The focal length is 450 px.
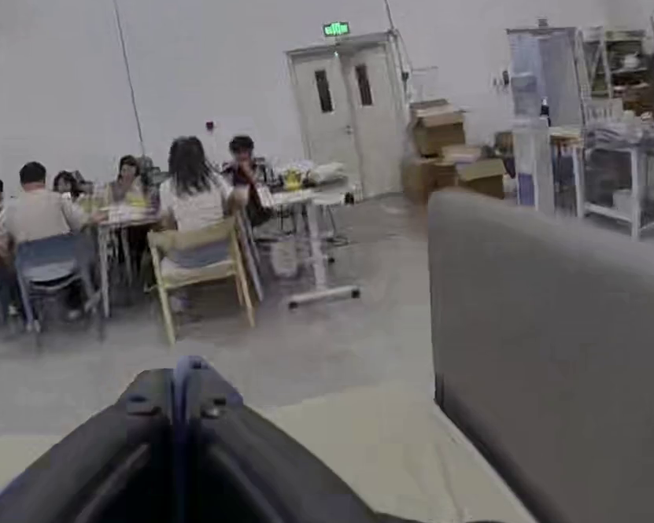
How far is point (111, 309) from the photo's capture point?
333.3 centimetres

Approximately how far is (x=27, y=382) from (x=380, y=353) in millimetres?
2002

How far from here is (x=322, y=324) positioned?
280.0cm

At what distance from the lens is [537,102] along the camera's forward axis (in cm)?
419.3

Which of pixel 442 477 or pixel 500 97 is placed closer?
pixel 442 477

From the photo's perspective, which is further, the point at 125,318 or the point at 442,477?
the point at 125,318

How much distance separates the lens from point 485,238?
32.41 inches

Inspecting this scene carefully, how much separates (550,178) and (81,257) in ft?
14.421

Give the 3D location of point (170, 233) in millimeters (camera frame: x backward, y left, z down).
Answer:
(-2516, 912, -154)

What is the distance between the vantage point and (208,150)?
5445mm

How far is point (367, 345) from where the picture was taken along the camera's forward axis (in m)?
2.477

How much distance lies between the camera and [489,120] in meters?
6.655

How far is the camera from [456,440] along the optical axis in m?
0.972

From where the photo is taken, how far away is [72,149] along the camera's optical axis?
16.029 ft

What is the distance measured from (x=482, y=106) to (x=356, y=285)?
15.048 feet

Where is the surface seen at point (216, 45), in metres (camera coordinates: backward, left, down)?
(-5.124, 1.299, -2.747)

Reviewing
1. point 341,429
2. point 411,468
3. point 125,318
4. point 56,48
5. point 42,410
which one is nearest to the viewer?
point 411,468

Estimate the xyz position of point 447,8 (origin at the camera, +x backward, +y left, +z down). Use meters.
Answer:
(-5.991, -2.045, -3.594)

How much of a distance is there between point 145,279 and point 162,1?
359.8cm

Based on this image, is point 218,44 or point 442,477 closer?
point 442,477

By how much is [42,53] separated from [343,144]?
167.36 inches

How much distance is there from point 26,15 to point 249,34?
301.9cm

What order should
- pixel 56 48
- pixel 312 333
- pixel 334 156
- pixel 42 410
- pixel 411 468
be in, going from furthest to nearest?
1. pixel 334 156
2. pixel 56 48
3. pixel 312 333
4. pixel 42 410
5. pixel 411 468
